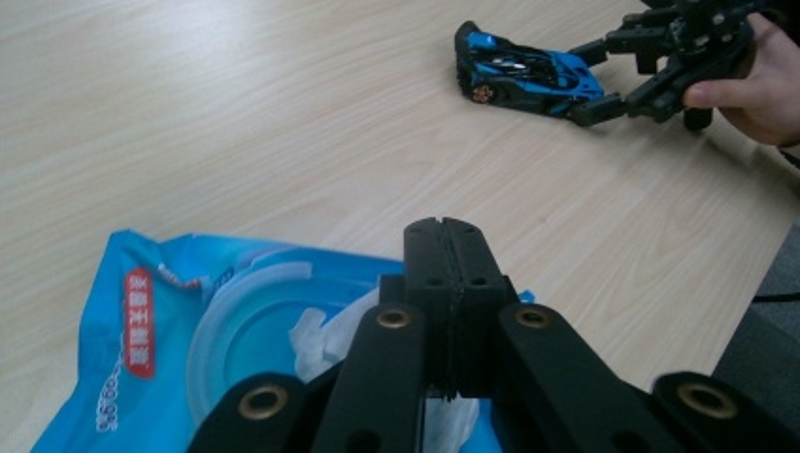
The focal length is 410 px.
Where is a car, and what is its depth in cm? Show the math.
Location: (521, 78)
Edge pixels: (456, 56), (593, 99)
Span in the image = √((593 - 456)² + (99 - 56)²) = 144 px
True span ≈ 12.6 cm
Distance = focal length × true span / span in the image = 410 × 12.6 / 144 = 35.9 cm
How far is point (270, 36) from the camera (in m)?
0.349
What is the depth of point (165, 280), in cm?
18.0
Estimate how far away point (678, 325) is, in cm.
29.0
